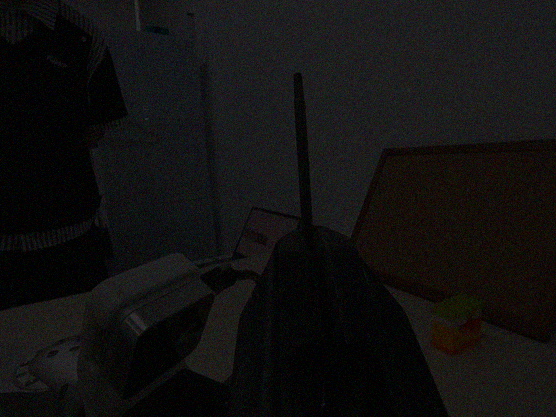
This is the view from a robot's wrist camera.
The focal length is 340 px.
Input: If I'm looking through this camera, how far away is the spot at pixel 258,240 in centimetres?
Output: Close to 127.6cm.
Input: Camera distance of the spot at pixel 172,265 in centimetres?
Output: Somewhere near 14.1cm.
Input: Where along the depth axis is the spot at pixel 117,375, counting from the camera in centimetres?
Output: Maybe 12.8cm.
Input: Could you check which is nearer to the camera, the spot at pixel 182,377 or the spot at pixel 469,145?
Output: The spot at pixel 182,377, by the look of it.
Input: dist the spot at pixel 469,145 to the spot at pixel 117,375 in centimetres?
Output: roughly 66.2cm
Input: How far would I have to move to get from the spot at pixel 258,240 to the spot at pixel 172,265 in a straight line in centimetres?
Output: About 113.9cm apart.
